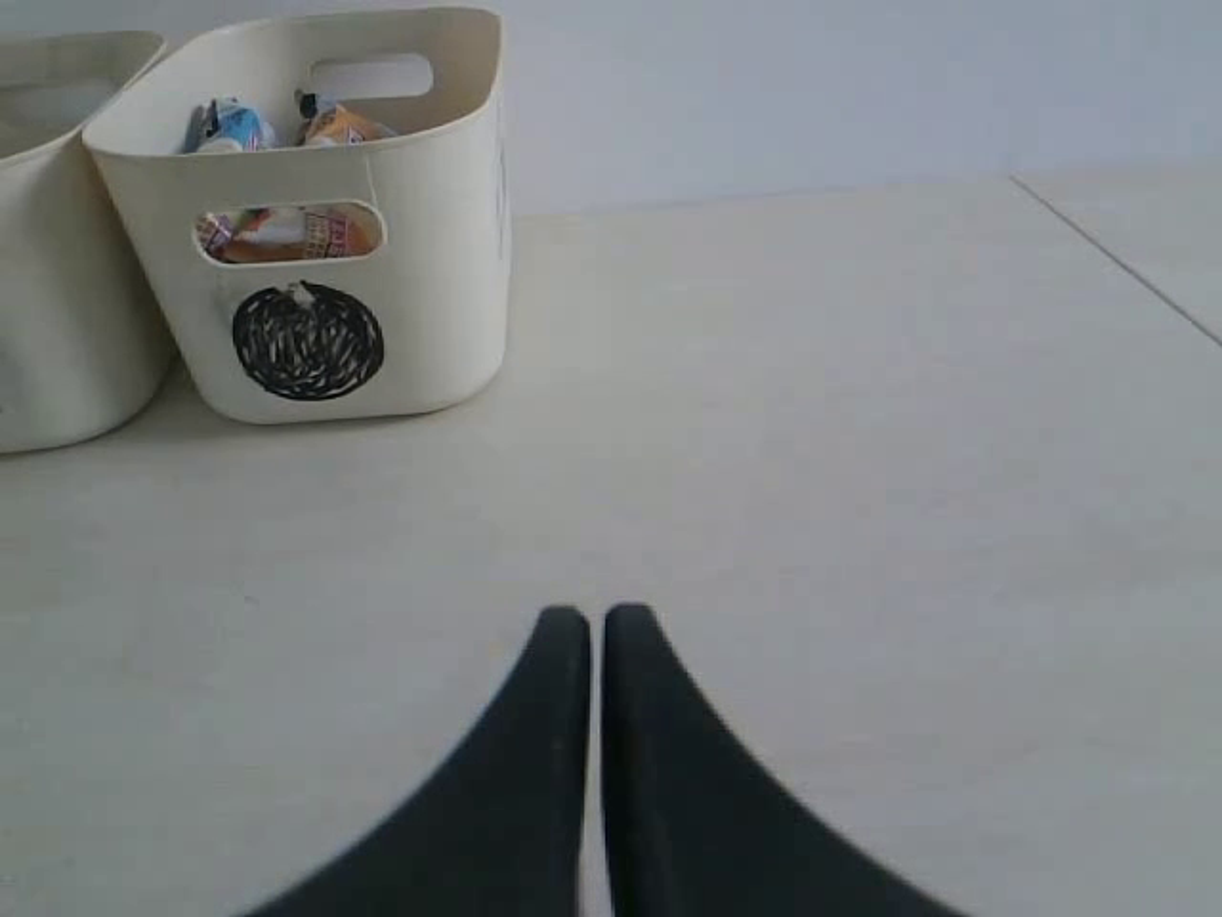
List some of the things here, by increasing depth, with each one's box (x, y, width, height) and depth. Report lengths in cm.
white storage bin: [86, 8, 424, 416], 43.6 cm
white storage bin: [0, 32, 172, 421], 45.0 cm
blue snack bag: [187, 97, 90, 56], 50.2 cm

